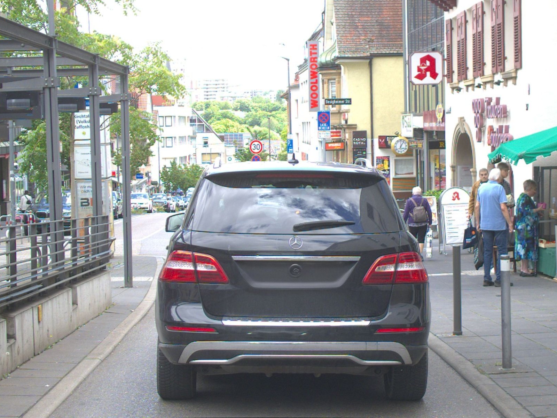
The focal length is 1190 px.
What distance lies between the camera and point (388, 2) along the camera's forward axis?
57.6 meters

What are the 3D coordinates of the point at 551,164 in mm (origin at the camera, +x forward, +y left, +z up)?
(20391, -4657, 747)

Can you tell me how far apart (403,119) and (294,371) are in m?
49.0

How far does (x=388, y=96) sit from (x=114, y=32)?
33.2m

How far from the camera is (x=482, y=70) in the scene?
86.7 ft

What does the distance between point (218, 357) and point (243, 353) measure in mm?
161

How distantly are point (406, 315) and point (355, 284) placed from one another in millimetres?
386

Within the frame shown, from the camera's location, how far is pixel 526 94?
2163 cm

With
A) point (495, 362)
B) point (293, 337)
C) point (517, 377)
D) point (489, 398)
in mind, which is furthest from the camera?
point (495, 362)

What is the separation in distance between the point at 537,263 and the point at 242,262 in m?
12.4

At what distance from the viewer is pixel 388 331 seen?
25.0 ft

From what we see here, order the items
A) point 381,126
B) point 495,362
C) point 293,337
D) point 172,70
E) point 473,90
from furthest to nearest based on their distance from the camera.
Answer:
point 381,126, point 473,90, point 172,70, point 495,362, point 293,337

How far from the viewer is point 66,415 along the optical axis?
8.16 m

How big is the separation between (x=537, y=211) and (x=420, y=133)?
30052mm

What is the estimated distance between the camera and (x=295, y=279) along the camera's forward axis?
25.1 ft

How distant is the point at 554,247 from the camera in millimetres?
18831

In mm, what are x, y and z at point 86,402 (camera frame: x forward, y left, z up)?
(8580, 1382, -1383)

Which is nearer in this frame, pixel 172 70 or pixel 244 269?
pixel 244 269

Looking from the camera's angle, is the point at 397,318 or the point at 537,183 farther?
the point at 537,183

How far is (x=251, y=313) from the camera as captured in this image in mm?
7720

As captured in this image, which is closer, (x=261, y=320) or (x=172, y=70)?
(x=261, y=320)

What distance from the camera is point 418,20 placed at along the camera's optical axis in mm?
53076

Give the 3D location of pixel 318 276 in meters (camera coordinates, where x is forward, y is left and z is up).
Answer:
(7.74, -0.26, -0.43)
